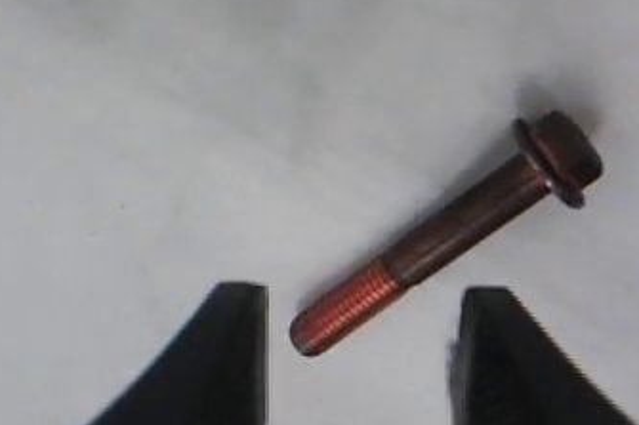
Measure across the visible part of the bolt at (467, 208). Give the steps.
Physical size ≈ 6.3 cm
Opposite edges: (325, 289), (589, 140)
Size in the image = √((589 − 325)² + (289 − 140)²) = 303 px
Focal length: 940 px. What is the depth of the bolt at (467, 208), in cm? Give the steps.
Depth = focal length × physical size / size in the image = 940 × 6.3 / 303 = 19.5 cm
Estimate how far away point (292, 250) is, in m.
0.194
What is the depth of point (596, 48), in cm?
17.9
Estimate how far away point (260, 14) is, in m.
0.177
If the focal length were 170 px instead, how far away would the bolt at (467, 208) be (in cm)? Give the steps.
Depth = focal length × physical size / size in the image = 170 × 6.3 / 303 = 3.5 cm
